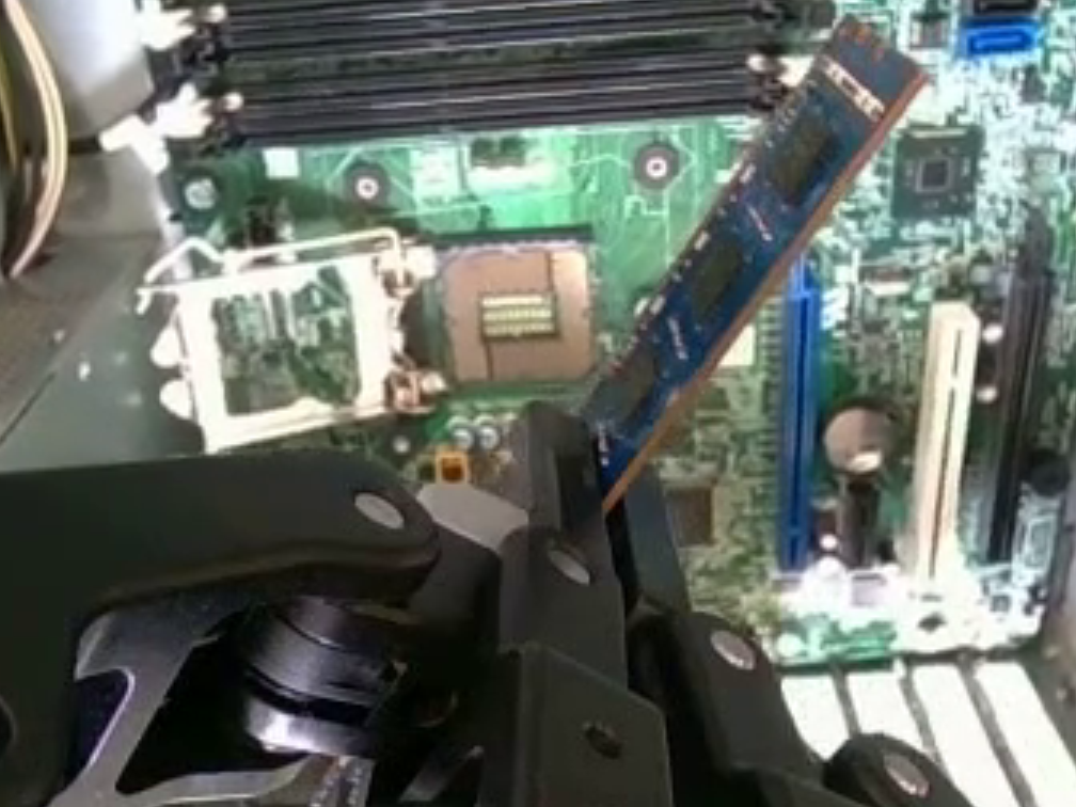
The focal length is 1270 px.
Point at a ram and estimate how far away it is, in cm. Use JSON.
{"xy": [754, 241], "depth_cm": 14.2}
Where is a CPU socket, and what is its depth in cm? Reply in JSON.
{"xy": [497, 318], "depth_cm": 34.6}
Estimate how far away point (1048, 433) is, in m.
0.365
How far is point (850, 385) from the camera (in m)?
0.358
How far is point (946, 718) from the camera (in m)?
0.387
